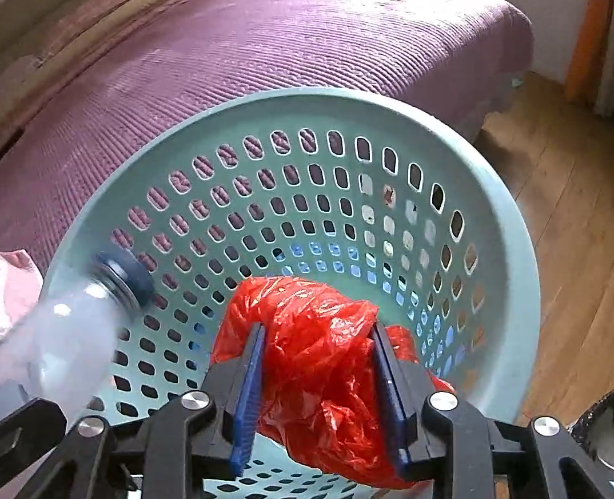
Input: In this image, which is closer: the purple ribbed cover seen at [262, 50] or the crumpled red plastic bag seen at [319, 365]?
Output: Looking at the purple ribbed cover seen at [262, 50] and the crumpled red plastic bag seen at [319, 365], what sits nearer the lens is the crumpled red plastic bag.
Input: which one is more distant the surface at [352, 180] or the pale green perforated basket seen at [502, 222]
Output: When the surface at [352, 180] and the pale green perforated basket seen at [502, 222] are compared by camera distance, the farther is the surface at [352, 180].
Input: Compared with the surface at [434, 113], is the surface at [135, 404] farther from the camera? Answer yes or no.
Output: no
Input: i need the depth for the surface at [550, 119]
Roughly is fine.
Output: The surface at [550, 119] sits 40 in from the camera.
